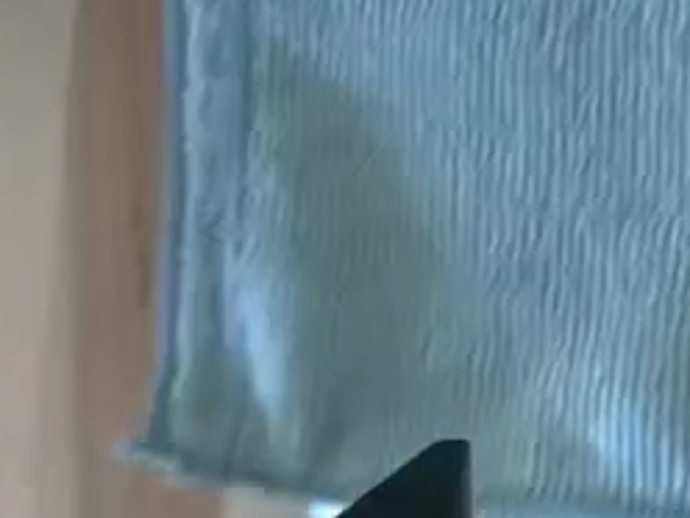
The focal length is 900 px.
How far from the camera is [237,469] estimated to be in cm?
18.4

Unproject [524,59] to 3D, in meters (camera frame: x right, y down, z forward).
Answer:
(0.032, -0.035, 0.160)

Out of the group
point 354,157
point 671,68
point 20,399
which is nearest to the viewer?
point 671,68

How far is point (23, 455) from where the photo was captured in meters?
0.204

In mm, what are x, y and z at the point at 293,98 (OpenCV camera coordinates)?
(-9, -30, 177)

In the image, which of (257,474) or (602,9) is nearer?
(602,9)

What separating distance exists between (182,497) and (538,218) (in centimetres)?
9.2

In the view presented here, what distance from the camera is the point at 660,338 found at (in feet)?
0.497

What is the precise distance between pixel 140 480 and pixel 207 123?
7.3 centimetres

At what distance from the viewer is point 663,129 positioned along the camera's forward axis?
0.151 meters

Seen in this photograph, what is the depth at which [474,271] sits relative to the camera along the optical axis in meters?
0.165

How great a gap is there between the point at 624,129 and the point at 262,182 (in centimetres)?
6.9

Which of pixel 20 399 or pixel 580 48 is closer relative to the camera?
pixel 580 48

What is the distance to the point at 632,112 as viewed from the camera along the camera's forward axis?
153 mm

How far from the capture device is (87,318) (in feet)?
0.644

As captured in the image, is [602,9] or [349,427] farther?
[349,427]

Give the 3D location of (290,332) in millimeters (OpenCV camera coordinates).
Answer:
(-10, 14, 179)

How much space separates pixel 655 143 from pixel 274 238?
7.4 cm

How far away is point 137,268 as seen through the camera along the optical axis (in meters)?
0.192

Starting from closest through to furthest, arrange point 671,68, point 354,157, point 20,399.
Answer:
point 671,68, point 354,157, point 20,399

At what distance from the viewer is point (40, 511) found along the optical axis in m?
0.202

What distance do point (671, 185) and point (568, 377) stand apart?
0.039 metres
